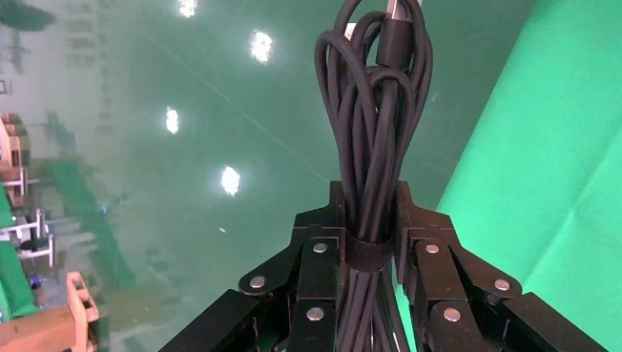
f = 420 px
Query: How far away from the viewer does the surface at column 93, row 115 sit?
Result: 119.7 centimeters from the camera.
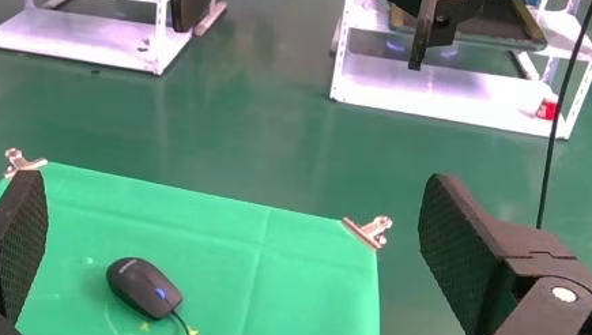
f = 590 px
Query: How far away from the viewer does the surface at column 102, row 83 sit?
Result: 244.4 centimeters from the camera.
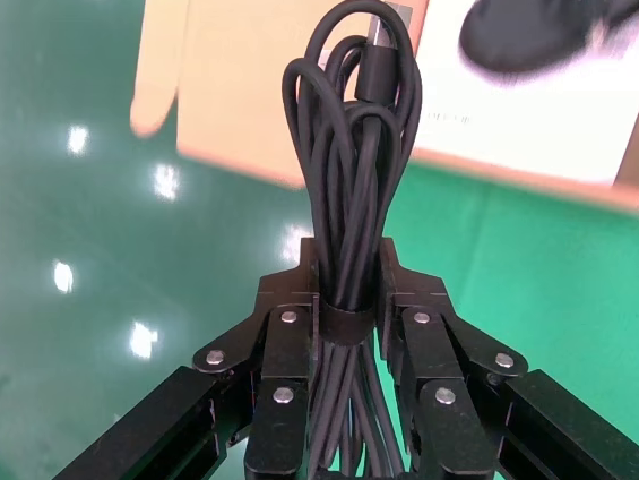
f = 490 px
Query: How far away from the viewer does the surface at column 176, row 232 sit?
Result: 52.5 centimeters from the camera.
